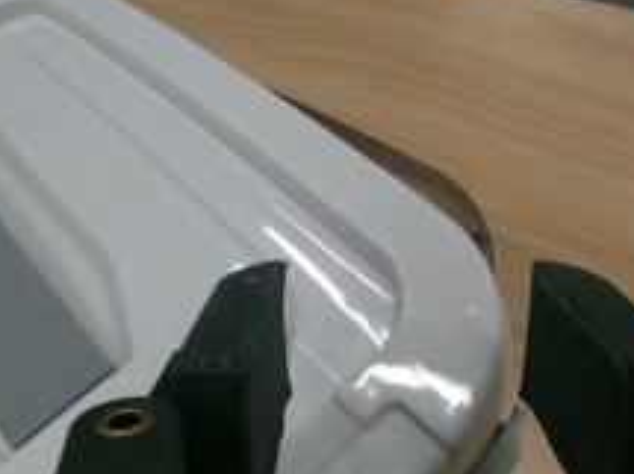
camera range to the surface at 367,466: 10.9 cm.
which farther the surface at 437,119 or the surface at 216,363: The surface at 437,119.
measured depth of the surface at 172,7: 50.5 cm.
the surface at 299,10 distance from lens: 47.1 cm.
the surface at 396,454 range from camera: 11.5 cm.
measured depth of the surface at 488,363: 12.4 cm.
